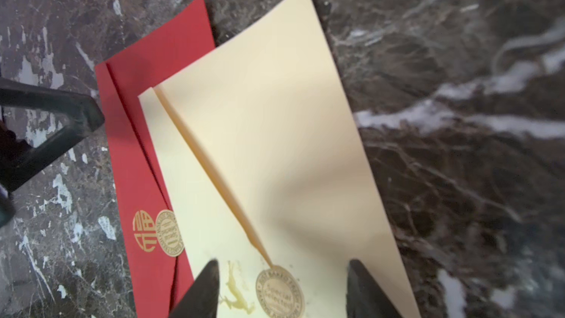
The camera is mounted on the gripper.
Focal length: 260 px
Q1. What is the two-direction offset between the gripper axis and the envelope at <275, 198>? I need it in metres.
A1. 0.004 metres to the left, 0.011 metres up

Q2. Relative to where the hand is now, is the round gold seal at <166, 225> left or right?
A. left B. right
A2. A.

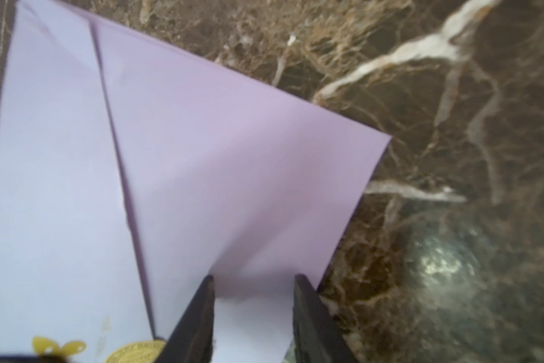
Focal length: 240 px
Q3. What is the two-direction offset between the gripper axis and the gold seal at <141, 350>?
A. 0.052 metres to the left, 0.039 metres down B. 0.052 metres to the right, 0.039 metres down C. 0.052 metres to the left, 0.039 metres up D. 0.052 metres to the right, 0.039 metres up
A3. A.

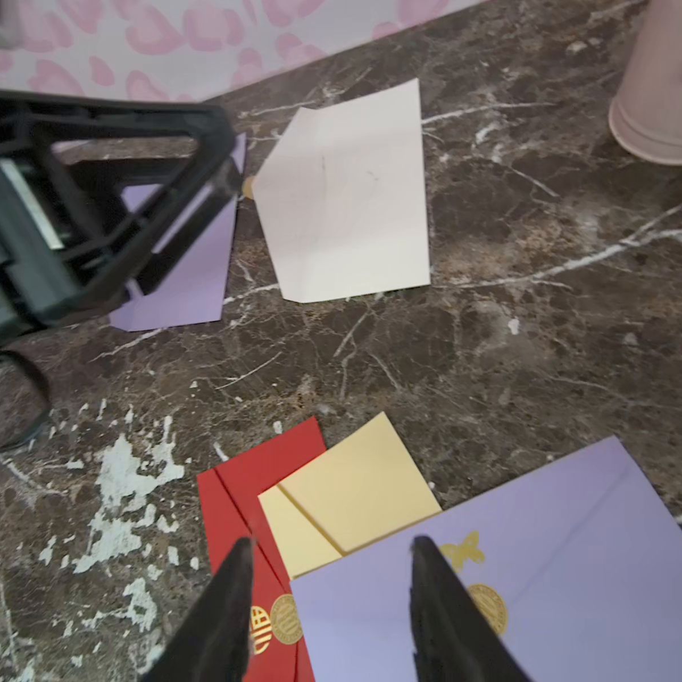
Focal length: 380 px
Q4. What is the two-direction offset between the gripper axis and the round gold seal at <282, 614>?
A. 0.033 metres to the left, 0.178 metres up B. 0.033 metres to the left, 0.178 metres down C. 0.033 metres to the right, 0.178 metres up D. 0.033 metres to the right, 0.178 metres down
A4. B.

